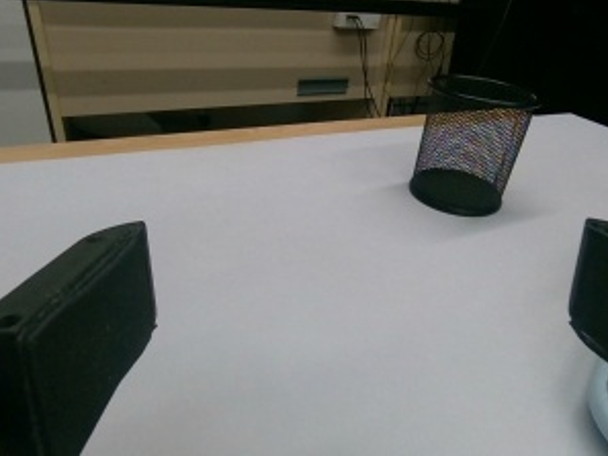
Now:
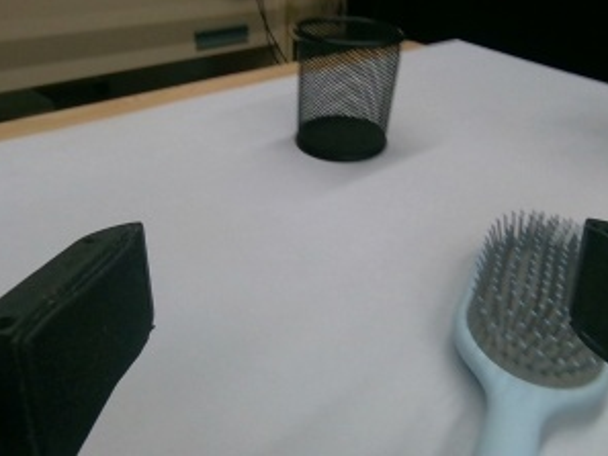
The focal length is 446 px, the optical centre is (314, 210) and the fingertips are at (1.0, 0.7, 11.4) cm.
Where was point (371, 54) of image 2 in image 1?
[501, 115]
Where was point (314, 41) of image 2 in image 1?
[449, 95]
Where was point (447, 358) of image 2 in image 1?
[575, 428]
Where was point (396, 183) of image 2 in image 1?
[509, 243]
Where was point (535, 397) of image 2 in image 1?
out of view
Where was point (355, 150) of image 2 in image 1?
[470, 205]
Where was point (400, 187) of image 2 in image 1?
[515, 248]
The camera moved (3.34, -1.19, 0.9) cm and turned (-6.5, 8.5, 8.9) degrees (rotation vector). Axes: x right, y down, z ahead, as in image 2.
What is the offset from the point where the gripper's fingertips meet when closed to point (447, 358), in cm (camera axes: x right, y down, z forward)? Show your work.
Same point in image 1: (575, 428)
Lens distortion: small
With the camera's turn undone = (575, 428) rotated by (6.5, -8.5, -8.9) degrees = (507, 323)
Parallax in x = 507 - 447 = 60 px
Pixels from centre = 507 - 314 = 193 px
Depth = (focal length × move right - pixels from centre × move ahead) / parallax = (446 × 3.34 - 193 × 0.9) / 60 = (1489.64 - 173.7) / 60 = 1315.94 / 60 = 21.9 cm
Right of the camera = (x - centre x) × depth / focal length = (447 - 314) × 21.9 / 446 = 6.5 cm
Down from the camera = (y - centre y) × depth / focal length = (358 - 210) × 21.9 / 446 = 7.3 cm
From the fingertips = (right, down, depth) - fingertips = (6.5, 7.3, 21.9) - (1.0, 0.7, 11.4) = (5.5, 6.6, 10.5) cm
Between the fingers? no
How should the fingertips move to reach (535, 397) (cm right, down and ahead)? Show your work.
Same point in image 1: out of view, so can't triangulate
Estimated depth ≈ 18.0 cm
Right of the camera = (x - centre x) × depth / focal length = (535 - 314) × 18.0 / 446 = 8.9 cm
Down from the camera = (y - centre y) × depth / focal length = (397 - 210) × 18.0 / 446 = 7.5 cm
From the fingertips = (right, down, depth) - fingertips = (8.9, 7.5, 18.0) - (1.0, 0.7, 11.4) = (7.9, 6.8, 6.6) cm
Between the fingers? no
